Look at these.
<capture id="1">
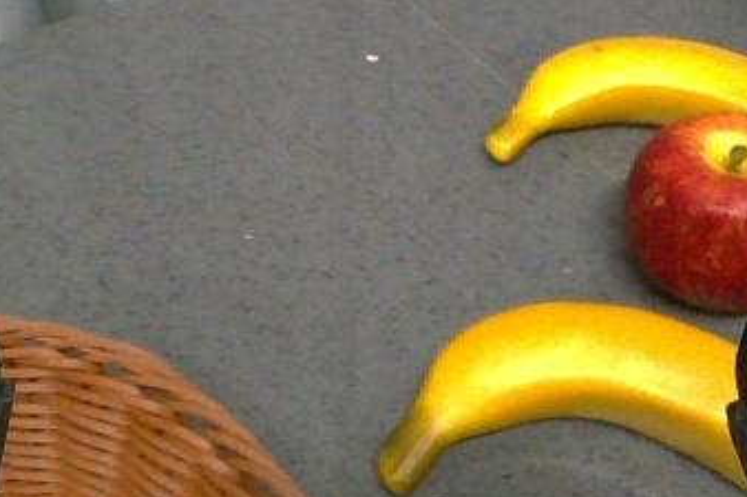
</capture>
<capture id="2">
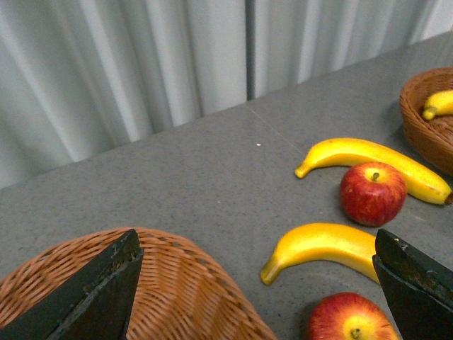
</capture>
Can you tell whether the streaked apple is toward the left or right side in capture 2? right
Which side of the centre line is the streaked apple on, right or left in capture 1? right
